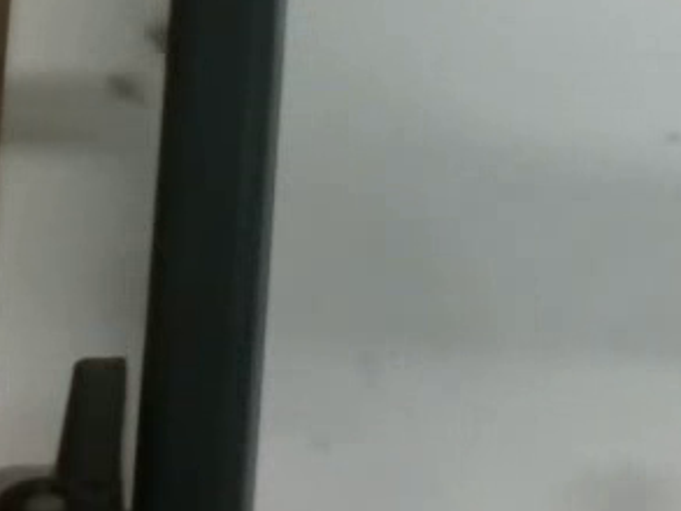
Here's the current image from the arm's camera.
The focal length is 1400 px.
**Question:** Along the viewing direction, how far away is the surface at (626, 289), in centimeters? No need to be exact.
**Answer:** 24 centimeters

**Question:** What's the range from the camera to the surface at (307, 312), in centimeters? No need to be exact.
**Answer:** 25 centimeters

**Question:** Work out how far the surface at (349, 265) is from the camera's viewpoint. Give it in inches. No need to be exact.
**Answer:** 10 inches

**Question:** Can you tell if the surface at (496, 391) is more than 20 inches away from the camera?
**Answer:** No

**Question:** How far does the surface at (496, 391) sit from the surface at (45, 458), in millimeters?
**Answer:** 80 millimeters

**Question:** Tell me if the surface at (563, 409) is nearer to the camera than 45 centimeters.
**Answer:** Yes

